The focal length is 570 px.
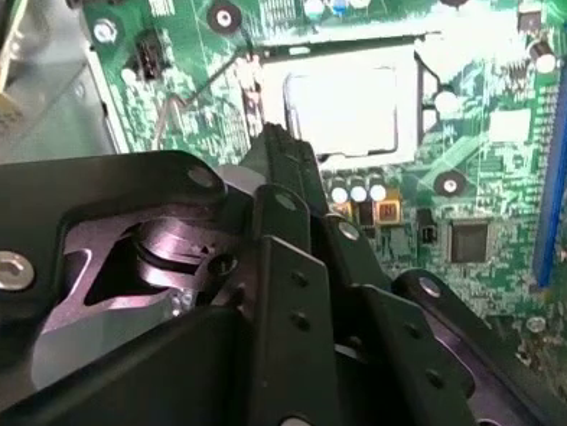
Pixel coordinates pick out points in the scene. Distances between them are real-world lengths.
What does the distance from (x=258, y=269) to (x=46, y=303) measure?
0.035 m

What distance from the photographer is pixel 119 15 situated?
0.193 meters

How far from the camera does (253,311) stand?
84 mm

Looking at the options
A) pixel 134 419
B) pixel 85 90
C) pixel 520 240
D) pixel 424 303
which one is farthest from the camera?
pixel 520 240

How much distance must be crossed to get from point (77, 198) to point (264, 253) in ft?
0.104

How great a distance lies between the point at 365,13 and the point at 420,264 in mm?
113

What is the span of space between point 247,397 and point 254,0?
15.1 centimetres

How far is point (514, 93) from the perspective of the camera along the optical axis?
201mm

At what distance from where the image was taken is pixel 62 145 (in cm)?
19.3

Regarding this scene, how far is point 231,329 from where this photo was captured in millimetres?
86

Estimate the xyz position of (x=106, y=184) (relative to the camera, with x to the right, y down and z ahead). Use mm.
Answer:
(-30, -5, 95)

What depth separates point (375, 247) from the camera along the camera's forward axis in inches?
9.75

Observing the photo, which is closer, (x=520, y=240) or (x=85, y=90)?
(x=85, y=90)

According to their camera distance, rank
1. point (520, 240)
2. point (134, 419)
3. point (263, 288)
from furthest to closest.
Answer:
point (520, 240) > point (263, 288) > point (134, 419)

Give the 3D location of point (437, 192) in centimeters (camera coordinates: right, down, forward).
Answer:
(6.0, -0.8, 22.8)

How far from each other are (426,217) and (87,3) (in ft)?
0.495

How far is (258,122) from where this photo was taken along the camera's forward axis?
8.34 inches

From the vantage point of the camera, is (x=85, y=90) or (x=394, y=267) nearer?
(x=85, y=90)

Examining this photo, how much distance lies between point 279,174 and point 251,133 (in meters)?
0.081

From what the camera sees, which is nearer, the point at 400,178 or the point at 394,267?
the point at 400,178

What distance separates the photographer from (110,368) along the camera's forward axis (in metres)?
0.069

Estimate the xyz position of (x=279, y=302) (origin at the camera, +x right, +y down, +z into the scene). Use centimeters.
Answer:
(-0.1, 1.3, 8.6)

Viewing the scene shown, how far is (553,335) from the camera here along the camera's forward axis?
0.234 metres
